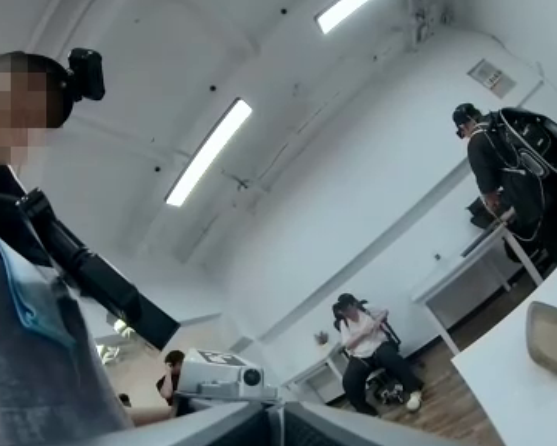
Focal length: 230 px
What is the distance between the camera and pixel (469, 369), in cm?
34.7 cm
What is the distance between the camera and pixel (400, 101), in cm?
273.3 cm
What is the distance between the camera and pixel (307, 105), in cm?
281.1 cm
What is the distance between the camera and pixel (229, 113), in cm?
192.9 cm
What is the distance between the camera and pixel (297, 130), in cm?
289.3 cm
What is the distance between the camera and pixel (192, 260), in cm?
313.3 cm
